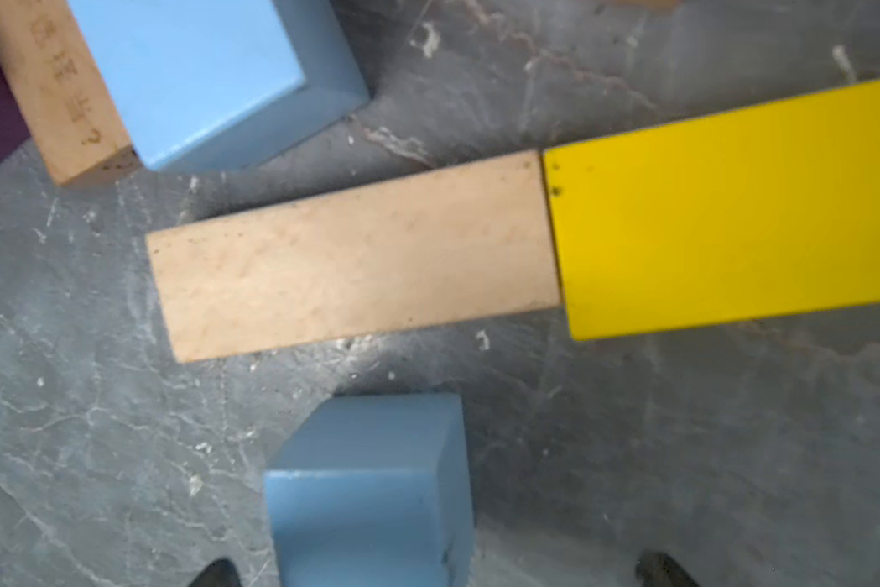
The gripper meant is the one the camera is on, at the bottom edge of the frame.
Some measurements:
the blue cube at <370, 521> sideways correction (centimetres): left by 1.2
